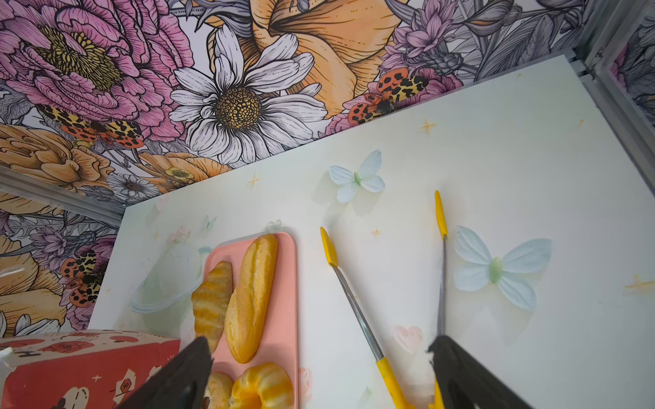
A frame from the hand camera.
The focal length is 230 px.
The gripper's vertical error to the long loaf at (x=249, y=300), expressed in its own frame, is 19.8 centimeters down.
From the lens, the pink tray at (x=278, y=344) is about 37.5 centimeters away.
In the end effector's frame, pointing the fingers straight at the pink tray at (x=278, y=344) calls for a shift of 7.3 centimeters to the left and 25.8 centimeters down.
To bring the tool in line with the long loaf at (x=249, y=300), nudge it left.
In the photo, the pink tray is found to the left of the gripper.
